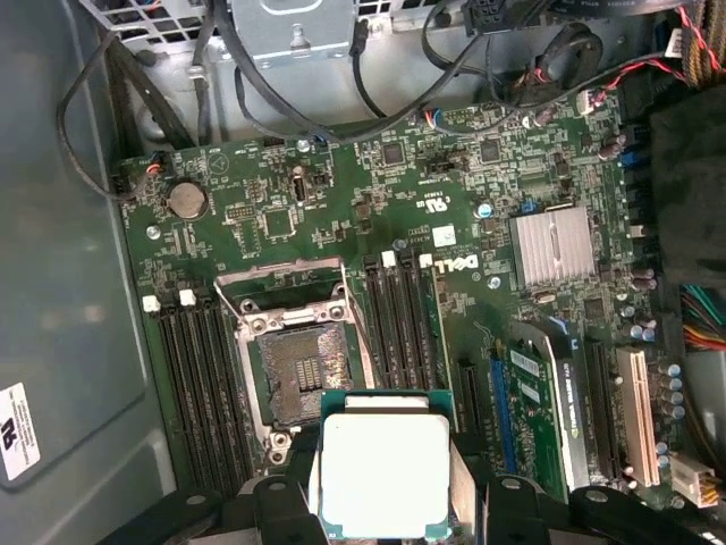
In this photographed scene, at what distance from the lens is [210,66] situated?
27.4cm

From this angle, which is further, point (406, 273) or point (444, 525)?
point (406, 273)

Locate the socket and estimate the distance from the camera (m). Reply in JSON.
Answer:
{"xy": [301, 363], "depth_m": 0.271}

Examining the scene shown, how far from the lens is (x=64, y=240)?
0.206 m

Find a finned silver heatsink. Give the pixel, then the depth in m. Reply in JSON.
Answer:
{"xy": [554, 244], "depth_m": 0.270}

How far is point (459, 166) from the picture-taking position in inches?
10.70

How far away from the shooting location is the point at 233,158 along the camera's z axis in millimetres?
264

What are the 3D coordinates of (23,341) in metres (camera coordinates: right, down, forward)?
(-0.129, 0.024, 0.169)

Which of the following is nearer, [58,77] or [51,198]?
[51,198]

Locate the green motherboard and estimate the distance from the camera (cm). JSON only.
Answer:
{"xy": [453, 227], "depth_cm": 27.4}

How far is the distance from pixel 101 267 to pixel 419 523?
0.657ft

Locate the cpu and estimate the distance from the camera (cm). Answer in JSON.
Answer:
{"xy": [386, 471], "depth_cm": 14.6}

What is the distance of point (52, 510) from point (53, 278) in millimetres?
93

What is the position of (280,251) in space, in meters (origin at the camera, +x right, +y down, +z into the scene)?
(-0.049, -0.016, 0.269)

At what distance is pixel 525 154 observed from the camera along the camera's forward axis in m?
0.274

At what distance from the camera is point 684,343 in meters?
0.263

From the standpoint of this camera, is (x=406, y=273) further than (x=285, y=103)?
Yes

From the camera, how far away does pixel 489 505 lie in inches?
3.81

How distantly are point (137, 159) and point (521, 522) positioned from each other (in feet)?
0.869

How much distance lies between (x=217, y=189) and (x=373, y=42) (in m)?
0.132

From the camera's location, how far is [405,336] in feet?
0.897
